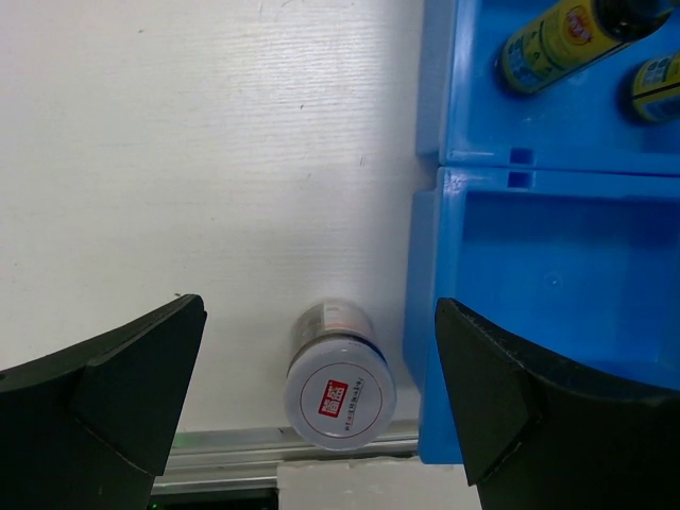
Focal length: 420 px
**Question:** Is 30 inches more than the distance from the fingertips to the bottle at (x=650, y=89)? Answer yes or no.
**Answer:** Yes.

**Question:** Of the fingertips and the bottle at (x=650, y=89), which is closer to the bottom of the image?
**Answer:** The fingertips.

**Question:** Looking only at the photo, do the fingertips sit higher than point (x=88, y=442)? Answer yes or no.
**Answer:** Yes.

